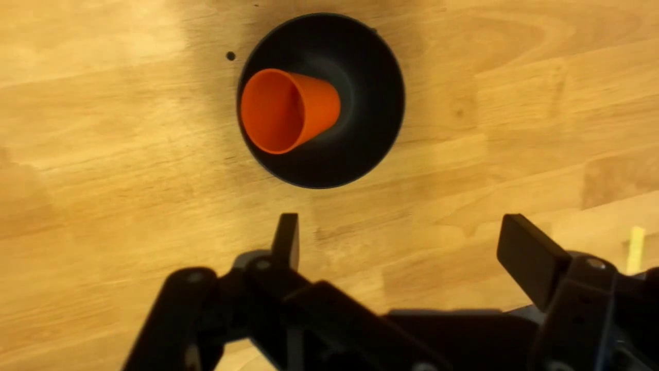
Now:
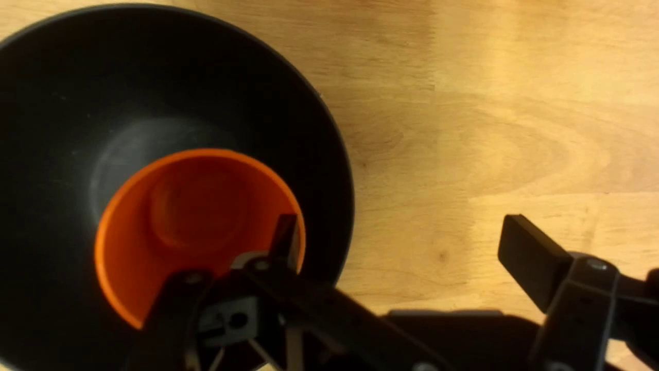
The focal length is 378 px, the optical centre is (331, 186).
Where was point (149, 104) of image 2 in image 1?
[293, 56]
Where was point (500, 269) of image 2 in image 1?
[499, 116]
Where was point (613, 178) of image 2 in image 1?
[579, 42]
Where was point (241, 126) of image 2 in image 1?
[339, 58]
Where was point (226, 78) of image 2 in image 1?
[332, 35]
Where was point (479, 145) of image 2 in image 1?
[478, 39]
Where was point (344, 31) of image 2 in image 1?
out of view
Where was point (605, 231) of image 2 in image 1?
[574, 80]
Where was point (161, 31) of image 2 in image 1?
[307, 23]
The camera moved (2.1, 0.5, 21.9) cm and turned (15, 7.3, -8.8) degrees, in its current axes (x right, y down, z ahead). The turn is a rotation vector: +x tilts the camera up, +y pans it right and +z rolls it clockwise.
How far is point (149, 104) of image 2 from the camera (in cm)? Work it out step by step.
Match in image 1: (293, 56)
Lens distortion: small
Without the rotation = (293, 56) rotated by (-15, -7.3, 8.8) degrees = (259, 150)
Shift in x = 259 − 149 = 110 px
Pixels from centre = 259 − 331 = -72 px
Depth = (focal length × move right − pixels from centre × move ahead) / shift = (378 × 2.1 − (-72) × 21.9) / 110 = (793.8 − (-1576.8)) / 110 = 2370.6 / 110 = 21.6 cm
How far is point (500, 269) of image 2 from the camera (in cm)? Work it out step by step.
Match in image 1: (499, 116)
Lens distortion: small
Without the rotation = (499, 116) rotated by (-15, -7.3, 8.8) degrees = (444, 238)
Shift in x = 444 − 500 = -56 px
Pixels from centre = 444 − 331 = 113 px
Depth = (focal length × move right − pixels from centre × move ahead) / shift = (378 × 2.1 − 113 × 21.9) / (-56) = (793.8 − 2474.7) / (-56) = -1680.9 / (-56) = 30.0 cm
